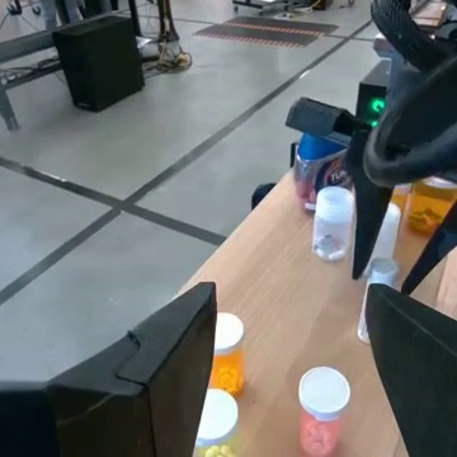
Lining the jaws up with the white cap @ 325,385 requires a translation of 2.3 cm to the right and 9.2 cm down.
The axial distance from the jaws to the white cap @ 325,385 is 7.7 cm.
